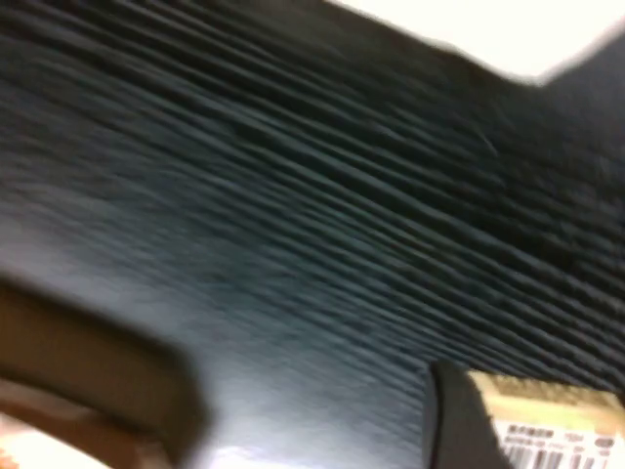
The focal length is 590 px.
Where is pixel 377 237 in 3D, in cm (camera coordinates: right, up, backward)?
(2.4, 0.3, -21.6)

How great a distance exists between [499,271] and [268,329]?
0.293ft

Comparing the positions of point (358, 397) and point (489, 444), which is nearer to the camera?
point (489, 444)

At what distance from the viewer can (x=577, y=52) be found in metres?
0.198

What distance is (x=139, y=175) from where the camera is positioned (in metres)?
0.209

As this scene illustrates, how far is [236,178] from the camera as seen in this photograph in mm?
209

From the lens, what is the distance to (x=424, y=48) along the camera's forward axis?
0.198m

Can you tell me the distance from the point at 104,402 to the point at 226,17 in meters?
0.143

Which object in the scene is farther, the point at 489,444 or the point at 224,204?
the point at 224,204

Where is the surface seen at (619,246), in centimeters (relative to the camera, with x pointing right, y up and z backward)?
(11.2, 0.0, -21.7)

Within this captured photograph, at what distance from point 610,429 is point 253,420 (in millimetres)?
149

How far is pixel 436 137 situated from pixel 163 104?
9.4cm

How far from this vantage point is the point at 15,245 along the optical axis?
217 millimetres

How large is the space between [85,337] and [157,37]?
11.3 cm

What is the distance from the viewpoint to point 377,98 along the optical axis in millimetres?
201

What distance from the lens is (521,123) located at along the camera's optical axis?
206 millimetres

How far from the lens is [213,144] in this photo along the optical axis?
206mm

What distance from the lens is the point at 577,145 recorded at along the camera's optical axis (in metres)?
0.208

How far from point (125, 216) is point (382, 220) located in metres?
0.092

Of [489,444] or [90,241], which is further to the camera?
[90,241]

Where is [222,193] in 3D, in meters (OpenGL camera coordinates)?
(-0.032, 0.019, -0.211)
